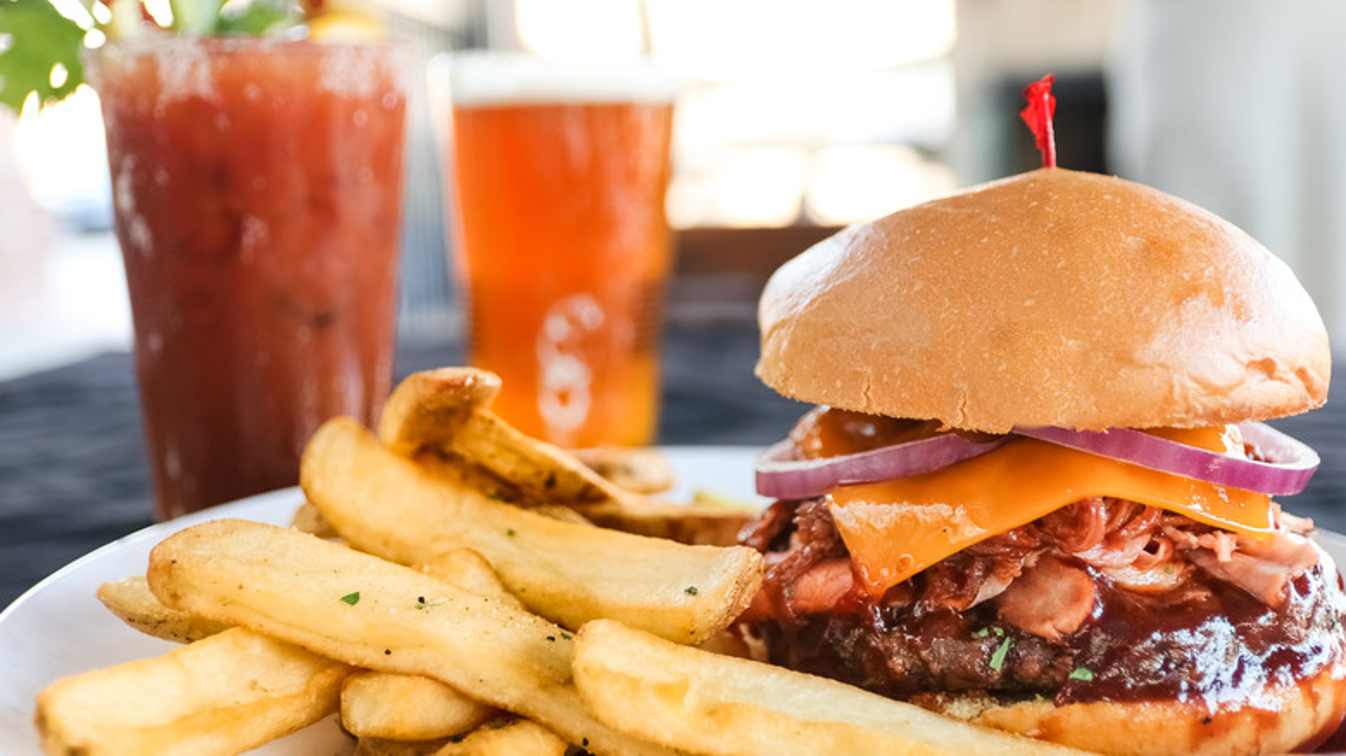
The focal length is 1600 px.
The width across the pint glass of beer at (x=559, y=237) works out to 7.5 cm.
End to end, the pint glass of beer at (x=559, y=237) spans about 13.6 cm.
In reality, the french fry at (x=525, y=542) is 1.7 cm wide.
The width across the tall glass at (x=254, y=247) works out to 7.9 cm.
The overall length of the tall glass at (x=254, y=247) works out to 13.0 cm.
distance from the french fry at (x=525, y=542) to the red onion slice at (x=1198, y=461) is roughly 14.1 cm
